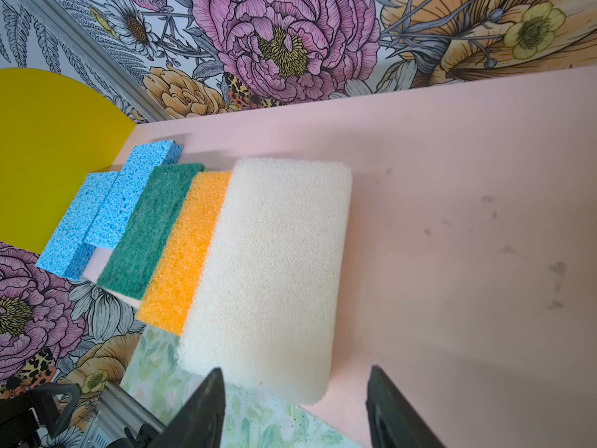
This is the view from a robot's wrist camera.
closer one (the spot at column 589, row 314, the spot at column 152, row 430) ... The spot at column 589, row 314.
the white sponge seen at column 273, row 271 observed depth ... 13 cm.
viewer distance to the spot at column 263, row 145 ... 23 cm.
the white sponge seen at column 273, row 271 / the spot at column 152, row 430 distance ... 74 cm.
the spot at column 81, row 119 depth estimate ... 32 cm.
